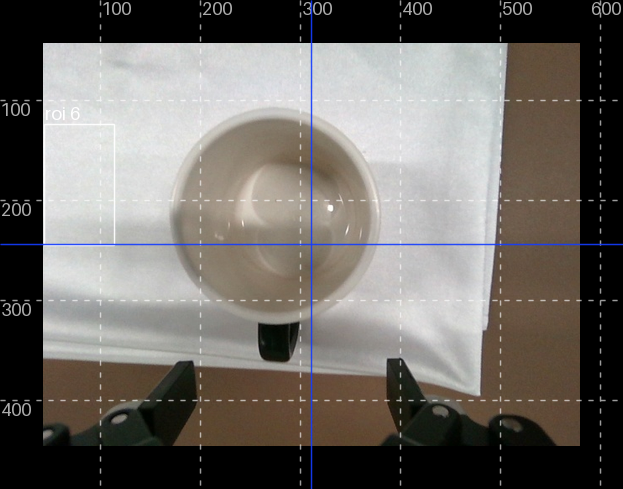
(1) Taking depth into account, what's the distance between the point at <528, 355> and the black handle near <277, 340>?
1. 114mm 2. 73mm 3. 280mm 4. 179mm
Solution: 4
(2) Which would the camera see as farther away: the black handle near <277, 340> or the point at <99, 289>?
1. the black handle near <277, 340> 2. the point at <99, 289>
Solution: 2
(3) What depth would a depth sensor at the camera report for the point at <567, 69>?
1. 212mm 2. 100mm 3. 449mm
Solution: 1
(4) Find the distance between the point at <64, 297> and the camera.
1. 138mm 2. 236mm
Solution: 2
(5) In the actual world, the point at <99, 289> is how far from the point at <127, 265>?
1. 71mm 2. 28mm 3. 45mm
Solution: 2
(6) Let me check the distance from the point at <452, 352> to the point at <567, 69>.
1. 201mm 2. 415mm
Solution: 1
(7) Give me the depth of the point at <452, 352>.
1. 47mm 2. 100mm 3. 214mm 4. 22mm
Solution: 3
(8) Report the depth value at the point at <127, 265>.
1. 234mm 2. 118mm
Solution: 1
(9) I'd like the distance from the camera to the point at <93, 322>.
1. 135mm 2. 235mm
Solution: 2
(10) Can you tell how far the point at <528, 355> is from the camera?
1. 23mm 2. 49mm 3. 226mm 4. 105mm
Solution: 3
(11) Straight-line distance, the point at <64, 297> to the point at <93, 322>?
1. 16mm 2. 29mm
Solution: 2
